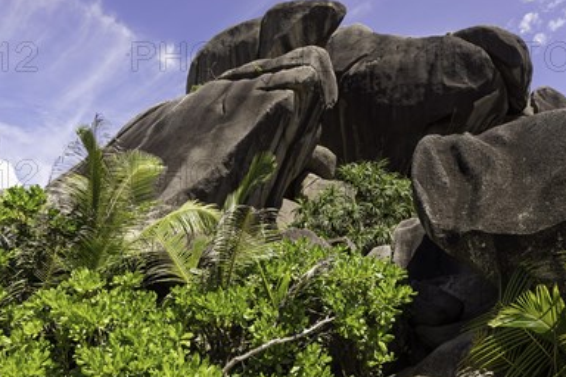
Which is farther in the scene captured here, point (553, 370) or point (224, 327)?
point (224, 327)

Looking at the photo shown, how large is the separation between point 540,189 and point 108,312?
4873 millimetres

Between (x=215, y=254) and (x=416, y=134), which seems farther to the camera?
(x=416, y=134)

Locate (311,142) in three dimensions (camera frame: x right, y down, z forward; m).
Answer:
(0.87, -1.40, 13.91)

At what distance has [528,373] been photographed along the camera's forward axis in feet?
14.0

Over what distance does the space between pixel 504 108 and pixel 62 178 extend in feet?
65.8

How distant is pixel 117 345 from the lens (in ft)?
12.4

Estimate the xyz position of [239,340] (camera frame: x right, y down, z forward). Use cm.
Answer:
(-51, 179, 519)

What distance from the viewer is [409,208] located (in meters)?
14.6

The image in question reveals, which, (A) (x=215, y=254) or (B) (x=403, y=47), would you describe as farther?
(B) (x=403, y=47)

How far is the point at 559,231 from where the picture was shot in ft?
15.7

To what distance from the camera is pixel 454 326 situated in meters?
6.74

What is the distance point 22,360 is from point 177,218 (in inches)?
129

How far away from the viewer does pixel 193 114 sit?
1156cm

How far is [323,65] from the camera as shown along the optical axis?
523 inches

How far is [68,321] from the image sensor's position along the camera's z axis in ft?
13.9

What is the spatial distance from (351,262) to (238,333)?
1593 mm

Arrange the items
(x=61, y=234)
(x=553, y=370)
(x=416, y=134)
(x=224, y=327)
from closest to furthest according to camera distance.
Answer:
(x=553, y=370)
(x=224, y=327)
(x=61, y=234)
(x=416, y=134)

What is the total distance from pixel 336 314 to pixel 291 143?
817 centimetres

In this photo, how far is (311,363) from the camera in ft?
15.1

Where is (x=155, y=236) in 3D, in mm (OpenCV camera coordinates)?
(-1821, 687, 6386)

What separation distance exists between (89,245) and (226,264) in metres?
1.95

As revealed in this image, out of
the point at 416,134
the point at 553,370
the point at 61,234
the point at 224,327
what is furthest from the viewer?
the point at 416,134
